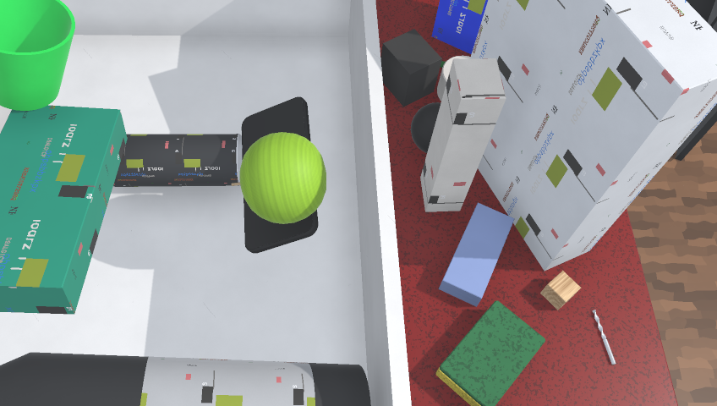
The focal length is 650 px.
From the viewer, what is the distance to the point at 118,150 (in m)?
0.611

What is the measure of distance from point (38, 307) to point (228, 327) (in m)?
0.167

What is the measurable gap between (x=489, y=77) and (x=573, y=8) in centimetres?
8.4

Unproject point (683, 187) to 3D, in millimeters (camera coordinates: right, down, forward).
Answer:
(730, -35, 1454)

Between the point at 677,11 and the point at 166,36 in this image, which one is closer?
the point at 677,11

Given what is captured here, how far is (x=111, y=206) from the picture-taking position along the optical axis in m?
0.659

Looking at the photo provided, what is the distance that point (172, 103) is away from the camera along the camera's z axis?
28.68 inches

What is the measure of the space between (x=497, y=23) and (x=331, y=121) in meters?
0.227

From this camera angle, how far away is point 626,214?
69.7cm

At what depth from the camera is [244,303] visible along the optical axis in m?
0.617

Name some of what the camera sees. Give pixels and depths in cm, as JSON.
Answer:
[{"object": "box", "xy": [53, 202], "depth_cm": 53.1}, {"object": "block", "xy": [477, 255], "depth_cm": 63.6}, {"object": "can", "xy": [180, 160], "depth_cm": 63.5}]

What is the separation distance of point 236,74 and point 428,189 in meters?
0.270

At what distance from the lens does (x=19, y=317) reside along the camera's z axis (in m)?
0.596

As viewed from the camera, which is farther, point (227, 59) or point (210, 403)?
point (227, 59)

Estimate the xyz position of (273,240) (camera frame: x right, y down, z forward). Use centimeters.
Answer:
(-7.6, 3.4, 58.0)

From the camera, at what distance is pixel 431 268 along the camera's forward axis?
65.1cm

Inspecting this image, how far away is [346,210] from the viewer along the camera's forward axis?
2.213 feet
